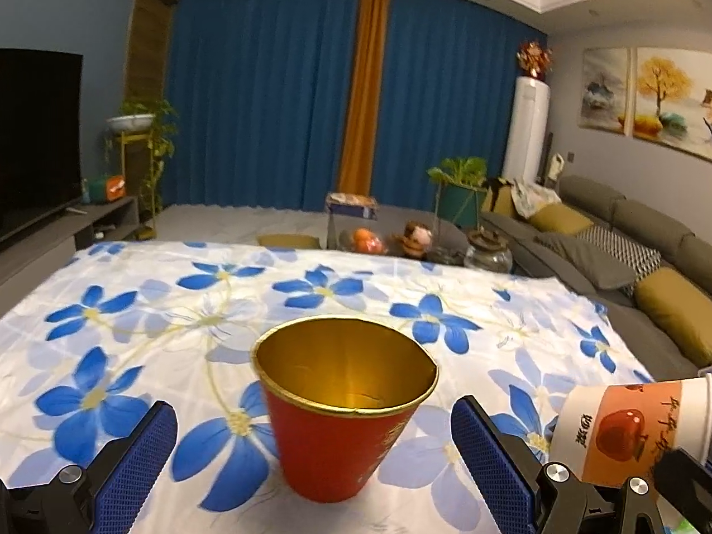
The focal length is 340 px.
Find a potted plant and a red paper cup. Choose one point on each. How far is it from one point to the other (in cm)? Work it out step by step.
Potted plant: at (459, 179), depth ≈ 116.0 cm
Red paper cup: at (344, 383), depth ≈ 17.4 cm
Difference in the image plane ≈ 76.2 cm
Depth difference = 116.0 - 17.4 = 98.6 cm
Straight-line distance = sqrt(difference in the image plane^2 + depth difference^2) = sqrt(76.2^2 + 98.6^2) = 124.6 cm
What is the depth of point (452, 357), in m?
0.285
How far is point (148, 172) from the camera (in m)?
1.882
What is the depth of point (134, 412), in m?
0.197
